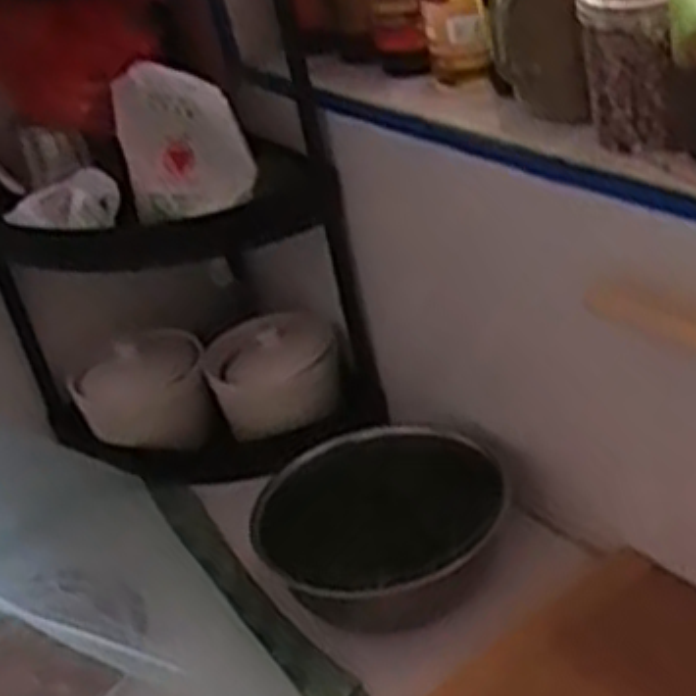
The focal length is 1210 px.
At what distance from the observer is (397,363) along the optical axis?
3.745 feet

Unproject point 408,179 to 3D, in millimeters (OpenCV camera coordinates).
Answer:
(53, -145, 1047)

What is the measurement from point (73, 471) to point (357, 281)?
0.963 ft

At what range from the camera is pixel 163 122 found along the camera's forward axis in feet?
3.227

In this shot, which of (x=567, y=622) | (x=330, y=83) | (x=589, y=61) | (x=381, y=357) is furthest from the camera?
(x=381, y=357)

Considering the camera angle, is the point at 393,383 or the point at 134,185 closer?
the point at 134,185

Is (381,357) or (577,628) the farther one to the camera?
(381,357)

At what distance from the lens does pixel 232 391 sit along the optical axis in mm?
1136

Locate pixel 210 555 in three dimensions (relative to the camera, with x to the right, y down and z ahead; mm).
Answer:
(-116, 177, 1041)

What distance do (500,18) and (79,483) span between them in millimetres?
530

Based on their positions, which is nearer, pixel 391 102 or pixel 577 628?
pixel 577 628

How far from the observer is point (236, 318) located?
1.203 meters

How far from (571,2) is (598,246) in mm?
159

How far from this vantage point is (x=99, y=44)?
0.956 metres

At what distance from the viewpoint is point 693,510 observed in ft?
2.962

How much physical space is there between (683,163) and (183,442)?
23.56 inches

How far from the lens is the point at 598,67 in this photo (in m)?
0.762

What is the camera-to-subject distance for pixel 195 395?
3.783ft

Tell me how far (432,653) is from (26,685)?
307 millimetres

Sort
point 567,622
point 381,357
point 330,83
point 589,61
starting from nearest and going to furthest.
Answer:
point 589,61 < point 567,622 < point 330,83 < point 381,357

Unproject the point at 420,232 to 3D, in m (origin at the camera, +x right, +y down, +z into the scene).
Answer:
(0.065, -0.104, 1.086)

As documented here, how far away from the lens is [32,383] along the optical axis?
1194mm

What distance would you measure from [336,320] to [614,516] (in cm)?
30.4
